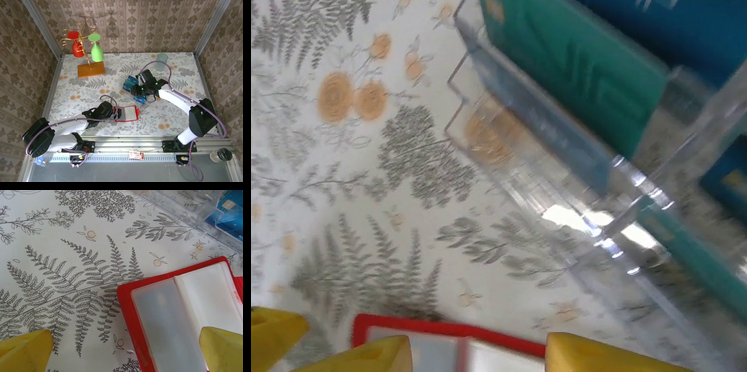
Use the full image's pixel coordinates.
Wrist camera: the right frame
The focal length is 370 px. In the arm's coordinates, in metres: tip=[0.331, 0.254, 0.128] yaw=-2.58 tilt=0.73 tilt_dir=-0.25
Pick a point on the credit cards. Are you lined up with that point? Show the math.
Credit cards: pixel (575, 48)
Where the gripper would land if lowered vertically: (592, 289)
Gap right in the picture: about 0.019 m, ignoring height (the point only appears left of the landing spot because of the viewpoint)
Gap up in the picture: about 0.086 m
Picture right, in the arm's axes = (cos(yaw), sin(yaw)) = (cos(-2.58), sin(-2.58)) = (-0.846, -0.533)
Picture up, in the arm's axes = (-sin(yaw), cos(yaw)) = (0.533, -0.846)
Move = gap right * picture right + gap up * picture up = 0.019 * (-0.846, -0.533) + 0.086 * (0.533, -0.846) = (0.030, -0.083) m
Target = tip + move = (0.331, 0.254) + (0.030, -0.083) = (0.361, 0.171) m
Distance to move = sqrt(0.030^2 + (-0.083)^2) = 0.088 m
Lined up (within 0.02 m)? 0.088 >= 0.02, so no
